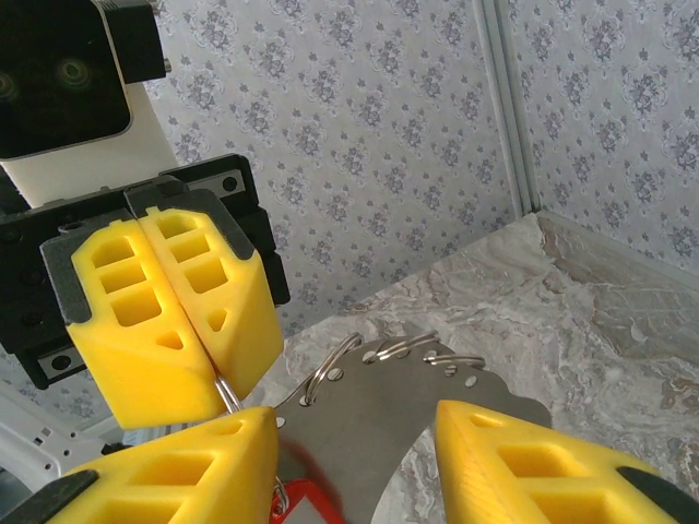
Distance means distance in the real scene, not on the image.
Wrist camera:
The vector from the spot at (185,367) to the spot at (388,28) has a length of seventy centimetres.
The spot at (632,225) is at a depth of sixty-four centimetres.
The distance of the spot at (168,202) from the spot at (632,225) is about seventy centimetres.
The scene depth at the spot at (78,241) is twelve centimetres.
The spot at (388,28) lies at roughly sixty-seven centimetres from the camera.
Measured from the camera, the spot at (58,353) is sixteen centimetres away.
